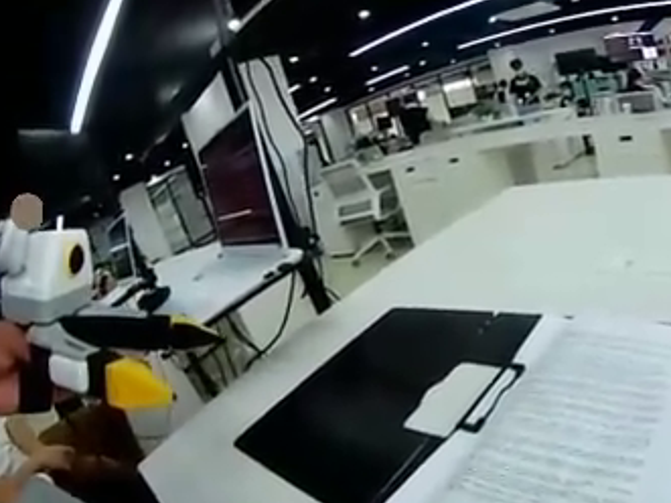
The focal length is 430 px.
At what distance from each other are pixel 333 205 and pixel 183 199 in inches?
97.73

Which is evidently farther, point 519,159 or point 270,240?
point 519,159

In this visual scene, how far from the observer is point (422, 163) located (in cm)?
287.7

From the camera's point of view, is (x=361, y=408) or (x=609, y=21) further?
(x=609, y=21)

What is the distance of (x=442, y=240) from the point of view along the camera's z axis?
2.998ft

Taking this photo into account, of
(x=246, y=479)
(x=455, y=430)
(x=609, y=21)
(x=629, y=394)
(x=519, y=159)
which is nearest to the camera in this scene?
(x=629, y=394)

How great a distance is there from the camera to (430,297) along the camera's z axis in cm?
64.6

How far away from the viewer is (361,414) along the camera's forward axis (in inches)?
16.71

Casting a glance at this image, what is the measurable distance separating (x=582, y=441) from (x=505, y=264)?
1.401ft

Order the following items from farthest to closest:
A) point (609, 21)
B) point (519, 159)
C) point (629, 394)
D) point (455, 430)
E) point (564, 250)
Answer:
point (609, 21) > point (519, 159) > point (564, 250) > point (455, 430) > point (629, 394)

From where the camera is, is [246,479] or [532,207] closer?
[246,479]

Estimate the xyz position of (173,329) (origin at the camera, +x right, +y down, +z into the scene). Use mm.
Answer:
(-142, 59, 348)

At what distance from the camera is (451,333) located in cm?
51.2

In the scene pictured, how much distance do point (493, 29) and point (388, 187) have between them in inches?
142.61

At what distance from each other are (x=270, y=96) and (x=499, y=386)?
4902mm

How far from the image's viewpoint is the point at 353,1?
4.304 metres

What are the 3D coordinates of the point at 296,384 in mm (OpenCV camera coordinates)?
(-55, 173, 552)

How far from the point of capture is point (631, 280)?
450mm

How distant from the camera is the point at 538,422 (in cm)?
29.3

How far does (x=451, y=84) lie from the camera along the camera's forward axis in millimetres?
5459

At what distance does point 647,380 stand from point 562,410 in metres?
0.082

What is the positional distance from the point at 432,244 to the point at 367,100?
514.0 centimetres

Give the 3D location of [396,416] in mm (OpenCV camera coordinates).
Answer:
(57, 163, 398)
